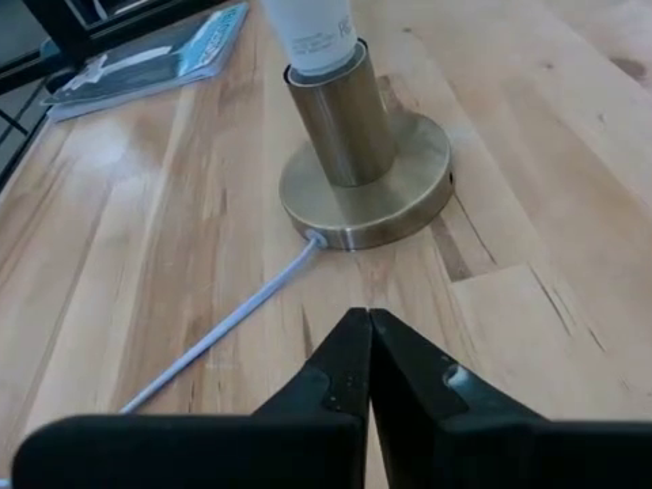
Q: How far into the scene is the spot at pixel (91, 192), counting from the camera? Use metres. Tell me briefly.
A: From the lens, the spot at pixel (91, 192) is about 0.333 metres away.
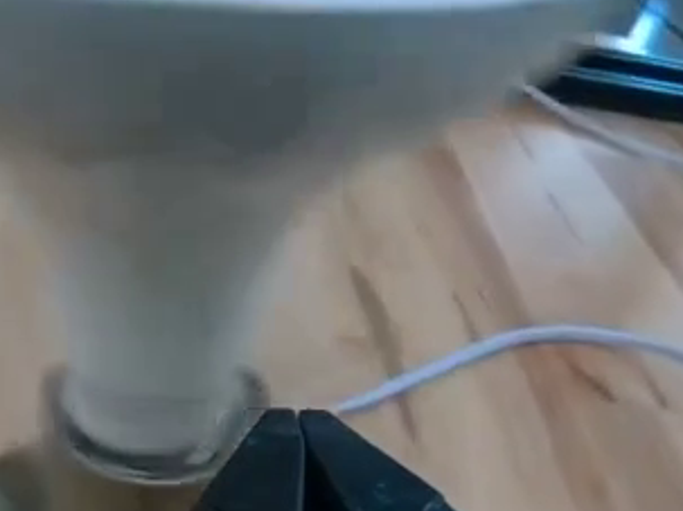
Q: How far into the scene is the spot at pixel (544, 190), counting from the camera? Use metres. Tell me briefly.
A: From the lens, the spot at pixel (544, 190) is about 0.424 metres away.
